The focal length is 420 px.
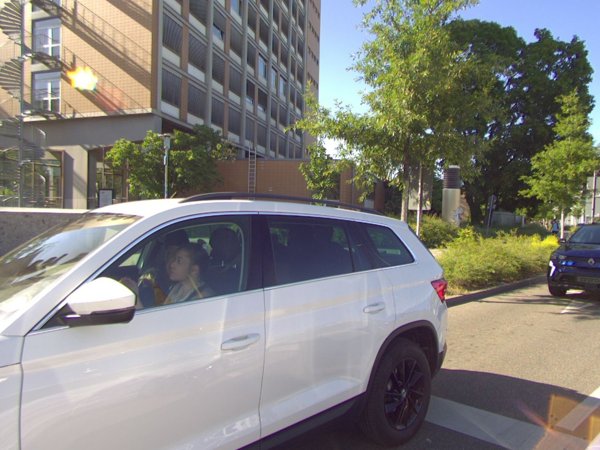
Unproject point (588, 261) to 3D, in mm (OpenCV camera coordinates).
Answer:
(5528, 672, 8303)

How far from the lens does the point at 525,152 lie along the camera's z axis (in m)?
34.5

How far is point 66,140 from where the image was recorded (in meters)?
28.7

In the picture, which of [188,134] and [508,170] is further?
[508,170]

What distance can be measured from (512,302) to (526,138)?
1236 inches

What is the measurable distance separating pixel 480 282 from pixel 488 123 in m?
30.2

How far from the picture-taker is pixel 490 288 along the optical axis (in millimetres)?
9243

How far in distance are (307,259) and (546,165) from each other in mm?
16973

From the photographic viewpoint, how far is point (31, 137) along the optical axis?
29.5 metres

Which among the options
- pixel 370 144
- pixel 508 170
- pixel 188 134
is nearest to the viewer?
pixel 370 144

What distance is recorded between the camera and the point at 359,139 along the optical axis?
8.01 meters

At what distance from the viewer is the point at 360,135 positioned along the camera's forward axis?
7.82 meters

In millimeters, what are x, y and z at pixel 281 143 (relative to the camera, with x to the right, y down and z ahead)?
(-2304, -9656, 51486)

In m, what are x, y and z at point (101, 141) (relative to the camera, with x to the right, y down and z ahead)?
(-13.57, -5.44, 27.84)

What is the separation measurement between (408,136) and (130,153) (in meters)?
19.3

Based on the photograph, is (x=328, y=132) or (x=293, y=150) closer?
(x=328, y=132)

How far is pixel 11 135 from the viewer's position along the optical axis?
88.9 ft

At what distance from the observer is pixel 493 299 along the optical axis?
842 centimetres

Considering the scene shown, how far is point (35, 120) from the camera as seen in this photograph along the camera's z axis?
29.3 meters

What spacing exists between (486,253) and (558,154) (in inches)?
321

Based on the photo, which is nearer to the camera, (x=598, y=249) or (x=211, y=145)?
(x=598, y=249)

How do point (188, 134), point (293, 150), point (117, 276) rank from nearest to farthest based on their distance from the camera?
point (117, 276), point (188, 134), point (293, 150)

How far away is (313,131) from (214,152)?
18604mm
